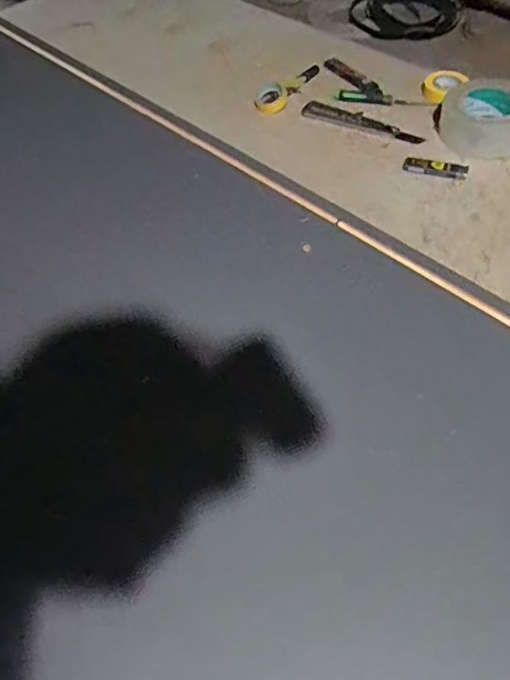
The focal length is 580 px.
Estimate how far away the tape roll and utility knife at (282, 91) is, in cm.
88.6
